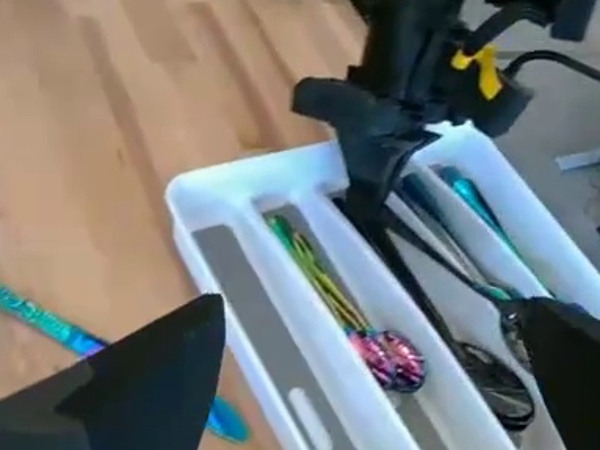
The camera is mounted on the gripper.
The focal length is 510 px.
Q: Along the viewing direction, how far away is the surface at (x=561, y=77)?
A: It's about 306.4 centimetres away.
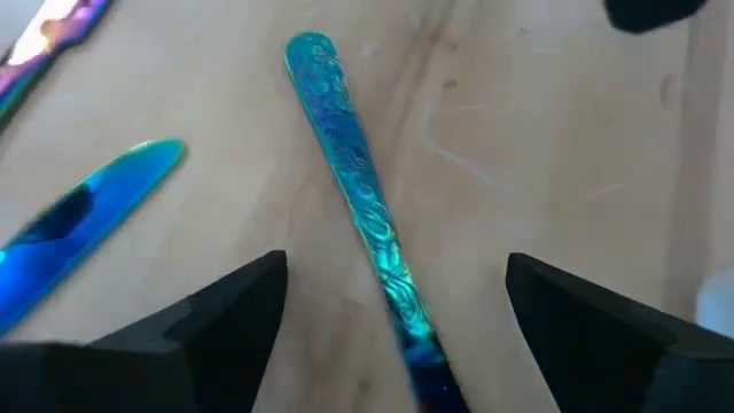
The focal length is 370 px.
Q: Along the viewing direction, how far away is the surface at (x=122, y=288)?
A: It's about 10.7 centimetres away.
